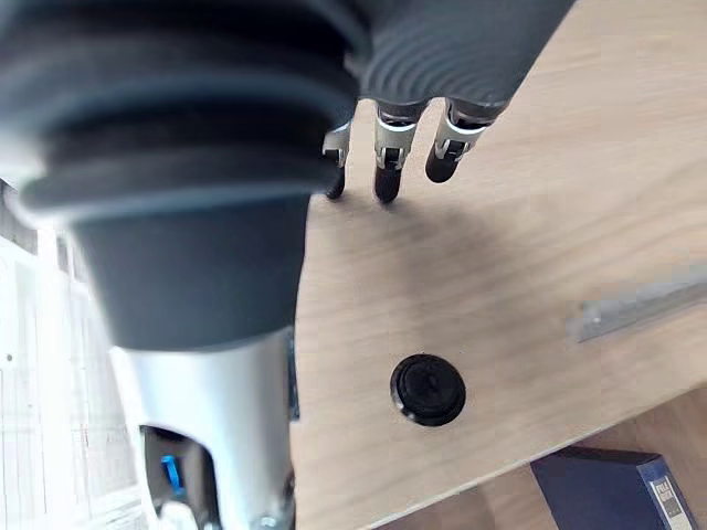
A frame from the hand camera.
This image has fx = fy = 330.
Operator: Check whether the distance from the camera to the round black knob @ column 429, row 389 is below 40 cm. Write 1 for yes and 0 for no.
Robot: 1
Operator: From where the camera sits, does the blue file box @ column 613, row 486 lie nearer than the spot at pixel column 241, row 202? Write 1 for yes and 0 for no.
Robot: 0
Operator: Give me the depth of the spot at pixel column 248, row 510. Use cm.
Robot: ~6.2 cm
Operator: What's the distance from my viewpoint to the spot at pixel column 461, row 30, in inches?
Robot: ~2.6 in
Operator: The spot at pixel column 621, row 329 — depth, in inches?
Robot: ~7.4 in
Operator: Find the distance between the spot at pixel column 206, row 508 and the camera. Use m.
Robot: ~0.060 m
